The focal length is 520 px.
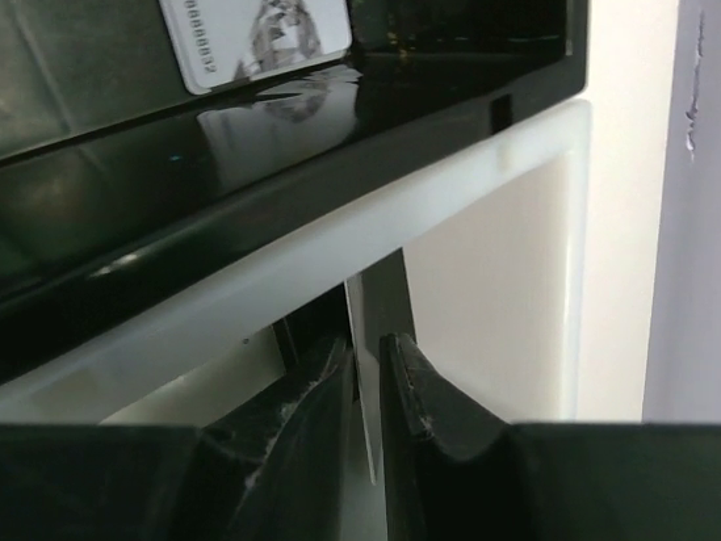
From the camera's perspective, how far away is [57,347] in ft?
0.21

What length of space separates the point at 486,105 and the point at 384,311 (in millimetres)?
100

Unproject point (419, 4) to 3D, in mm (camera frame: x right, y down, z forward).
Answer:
(17, -74, 143)

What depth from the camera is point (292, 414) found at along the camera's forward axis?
81 mm

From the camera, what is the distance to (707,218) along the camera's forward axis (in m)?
0.40

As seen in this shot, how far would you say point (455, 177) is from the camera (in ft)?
0.33

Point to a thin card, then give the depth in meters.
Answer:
(381, 302), 0.186 meters

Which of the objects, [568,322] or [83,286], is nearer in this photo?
[83,286]

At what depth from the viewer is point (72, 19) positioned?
0.12 metres

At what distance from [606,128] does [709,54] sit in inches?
4.86

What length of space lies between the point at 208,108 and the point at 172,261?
79 mm

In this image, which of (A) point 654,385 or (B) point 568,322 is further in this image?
(A) point 654,385

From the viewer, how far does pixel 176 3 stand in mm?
129

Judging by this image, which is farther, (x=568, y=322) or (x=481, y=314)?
(x=481, y=314)

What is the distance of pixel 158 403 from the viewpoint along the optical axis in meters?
0.16

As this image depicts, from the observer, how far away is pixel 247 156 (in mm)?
91

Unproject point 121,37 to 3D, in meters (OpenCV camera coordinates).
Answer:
(-0.057, -0.056, 0.125)
